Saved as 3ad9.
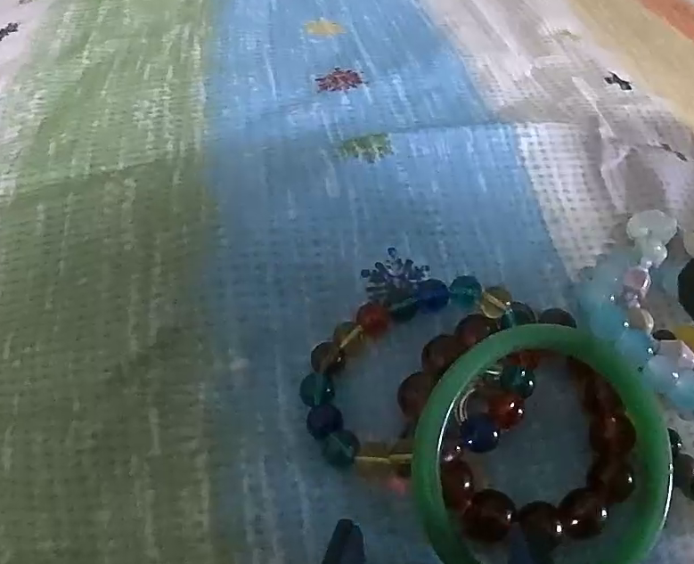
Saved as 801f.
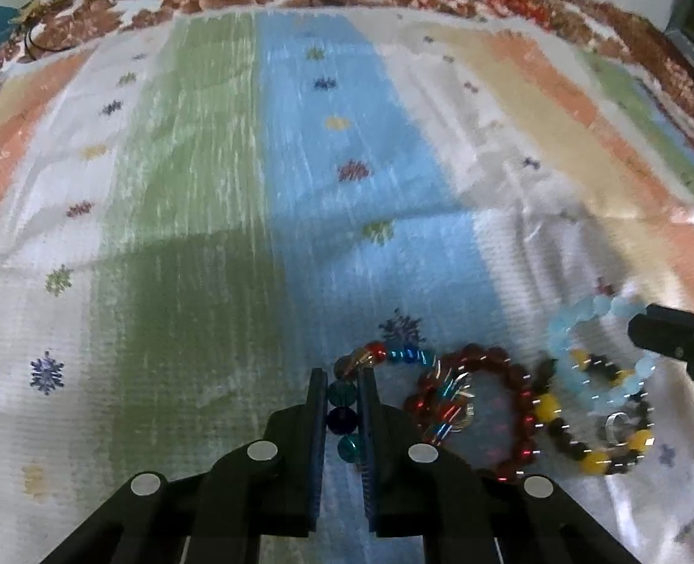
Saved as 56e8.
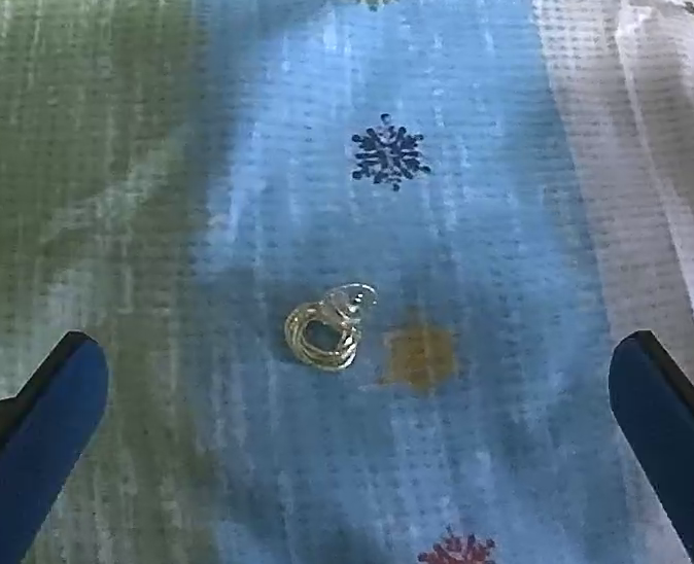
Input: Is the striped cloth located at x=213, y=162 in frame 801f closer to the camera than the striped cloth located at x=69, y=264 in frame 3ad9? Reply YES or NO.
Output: NO
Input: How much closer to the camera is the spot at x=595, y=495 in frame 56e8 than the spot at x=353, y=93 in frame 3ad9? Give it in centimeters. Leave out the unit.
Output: 6.5
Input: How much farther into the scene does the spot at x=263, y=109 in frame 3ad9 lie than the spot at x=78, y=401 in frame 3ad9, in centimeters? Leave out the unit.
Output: 7.9
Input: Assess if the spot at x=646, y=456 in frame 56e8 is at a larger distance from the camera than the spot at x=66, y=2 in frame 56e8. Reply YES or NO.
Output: NO
